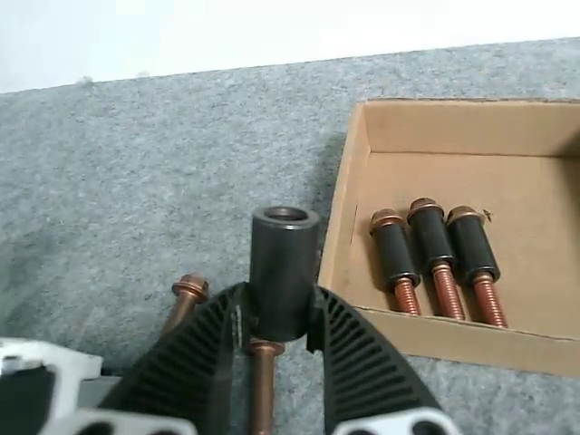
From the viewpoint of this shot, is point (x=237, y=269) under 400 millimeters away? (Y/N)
Y
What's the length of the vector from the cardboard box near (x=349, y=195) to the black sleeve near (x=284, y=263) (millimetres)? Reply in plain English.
Around 115 millimeters, point to point.
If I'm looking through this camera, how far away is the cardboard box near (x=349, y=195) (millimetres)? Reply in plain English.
About 223 millimeters from the camera.
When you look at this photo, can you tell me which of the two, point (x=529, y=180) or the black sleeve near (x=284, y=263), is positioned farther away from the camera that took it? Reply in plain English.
Point (x=529, y=180) lies farther out.
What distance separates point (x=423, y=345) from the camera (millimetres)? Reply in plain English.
178 millimeters or so.
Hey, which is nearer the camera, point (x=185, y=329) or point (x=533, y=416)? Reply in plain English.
Point (x=185, y=329) is in front.
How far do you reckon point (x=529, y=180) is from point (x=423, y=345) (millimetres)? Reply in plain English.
Estimated: 141 millimeters.
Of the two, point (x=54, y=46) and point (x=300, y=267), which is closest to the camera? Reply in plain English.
Point (x=300, y=267) is nearer the lens.
